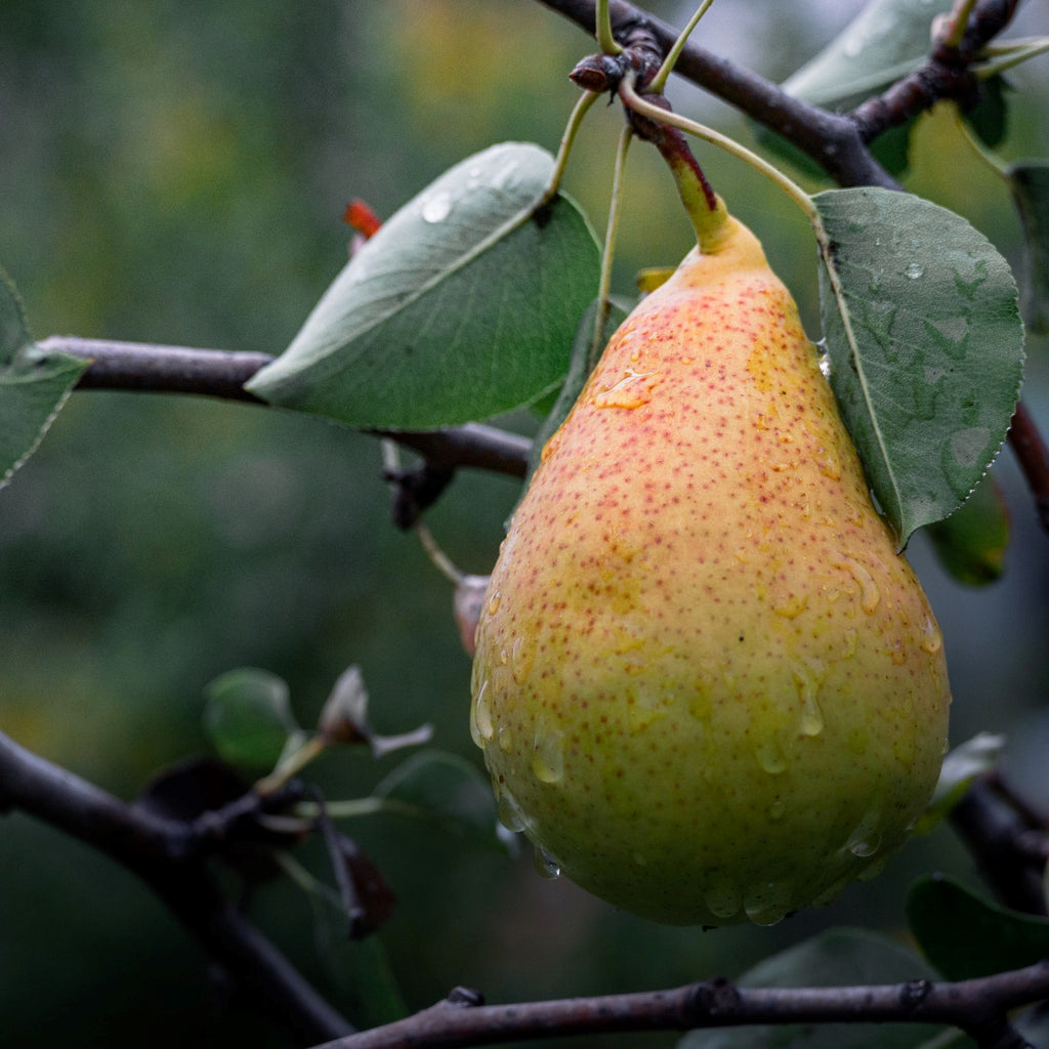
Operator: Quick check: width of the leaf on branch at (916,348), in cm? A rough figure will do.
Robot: 3
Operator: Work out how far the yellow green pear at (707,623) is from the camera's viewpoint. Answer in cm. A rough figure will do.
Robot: 23
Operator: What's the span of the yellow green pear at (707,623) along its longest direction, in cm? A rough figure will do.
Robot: 10
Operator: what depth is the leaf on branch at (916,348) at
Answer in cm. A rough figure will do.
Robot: 25
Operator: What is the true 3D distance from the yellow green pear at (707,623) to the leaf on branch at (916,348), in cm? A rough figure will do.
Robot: 5
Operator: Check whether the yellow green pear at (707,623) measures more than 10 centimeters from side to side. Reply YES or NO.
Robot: NO
